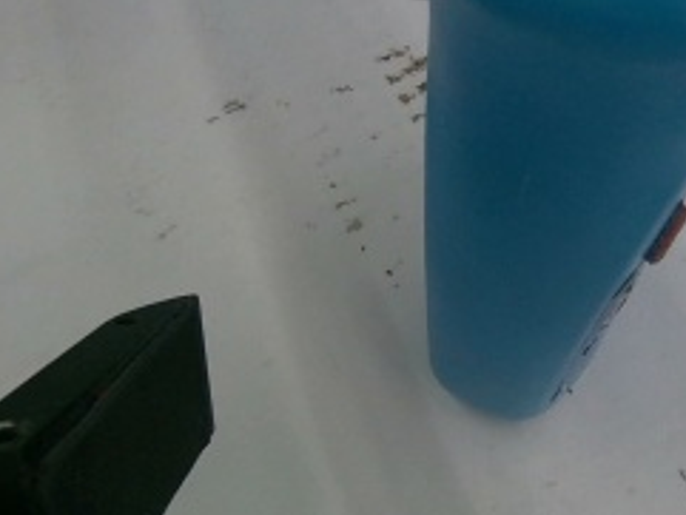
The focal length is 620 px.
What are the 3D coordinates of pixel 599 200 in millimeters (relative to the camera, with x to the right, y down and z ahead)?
(35, -8, 81)

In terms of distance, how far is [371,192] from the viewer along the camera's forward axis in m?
0.231

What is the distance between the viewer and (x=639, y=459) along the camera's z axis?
17.4 cm

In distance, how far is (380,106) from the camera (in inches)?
9.74

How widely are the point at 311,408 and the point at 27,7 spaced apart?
0.225 meters

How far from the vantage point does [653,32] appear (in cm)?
5.7

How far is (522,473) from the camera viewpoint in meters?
0.178

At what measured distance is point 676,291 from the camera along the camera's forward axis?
195 millimetres

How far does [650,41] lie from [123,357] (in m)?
0.069

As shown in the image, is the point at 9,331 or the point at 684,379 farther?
the point at 9,331

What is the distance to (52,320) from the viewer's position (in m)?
0.226

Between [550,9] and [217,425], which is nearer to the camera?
[550,9]

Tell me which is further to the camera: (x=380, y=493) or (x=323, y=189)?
(x=323, y=189)

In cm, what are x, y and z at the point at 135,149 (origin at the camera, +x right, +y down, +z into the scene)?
(-7.8, -4.1, 25.4)

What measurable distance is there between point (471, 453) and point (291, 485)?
5.5cm

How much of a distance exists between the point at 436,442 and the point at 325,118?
0.132m

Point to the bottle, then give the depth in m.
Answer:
(576,186), 0.080 m

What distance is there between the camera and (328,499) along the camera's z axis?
185 mm
